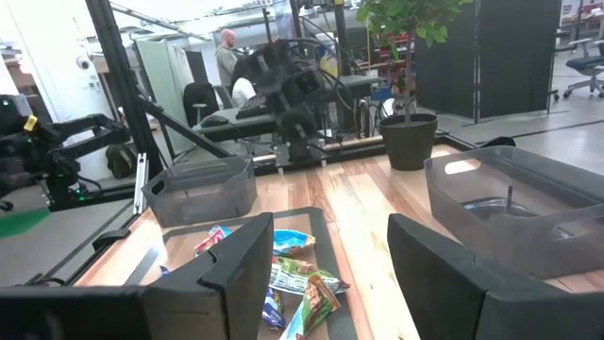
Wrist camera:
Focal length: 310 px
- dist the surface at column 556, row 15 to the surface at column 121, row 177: 5.47 m.
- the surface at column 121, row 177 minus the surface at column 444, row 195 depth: 3.55 m.
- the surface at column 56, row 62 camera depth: 3.44 m.
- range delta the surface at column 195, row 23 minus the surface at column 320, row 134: 3.32 m.
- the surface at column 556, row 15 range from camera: 3.32 m.
